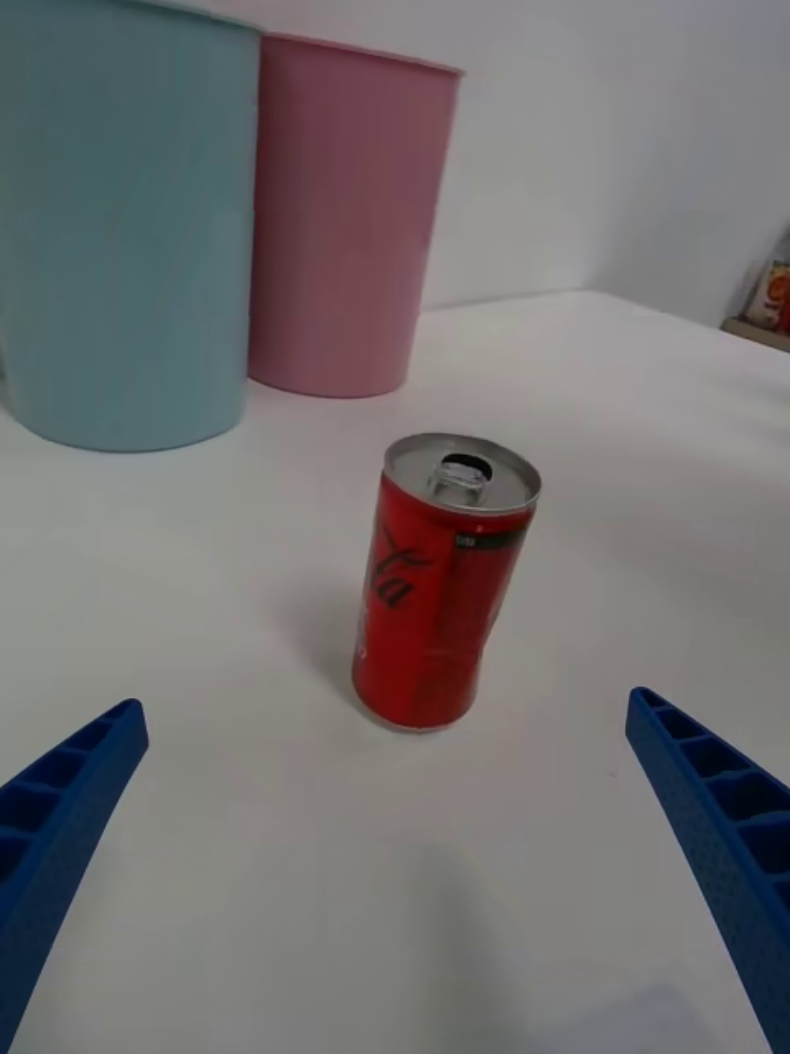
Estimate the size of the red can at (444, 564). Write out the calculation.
True span ≈ 11.1 cm
Edge pixels: (411, 729), (470, 437)
Span in pixels = √((470 - 411)² + (729 - 437)²) = 298 px
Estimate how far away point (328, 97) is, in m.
0.384
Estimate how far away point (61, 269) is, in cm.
32.9
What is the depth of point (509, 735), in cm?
24.9
